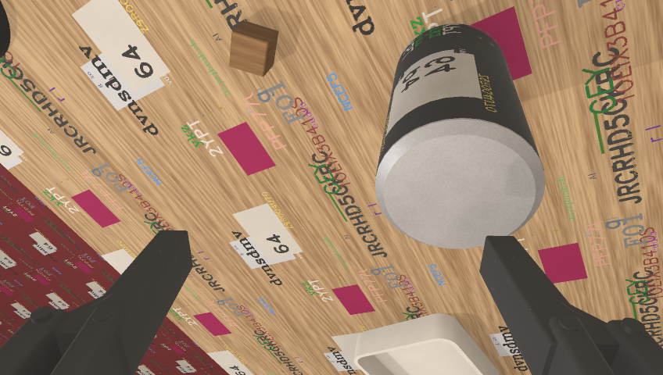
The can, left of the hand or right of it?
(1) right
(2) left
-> 1
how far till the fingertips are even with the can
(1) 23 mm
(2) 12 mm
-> 1
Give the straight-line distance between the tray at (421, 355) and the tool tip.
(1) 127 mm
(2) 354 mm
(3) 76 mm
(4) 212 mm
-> 2
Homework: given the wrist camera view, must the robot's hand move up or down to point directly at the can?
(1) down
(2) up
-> 2
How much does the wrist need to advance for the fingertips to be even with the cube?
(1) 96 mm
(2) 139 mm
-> 2
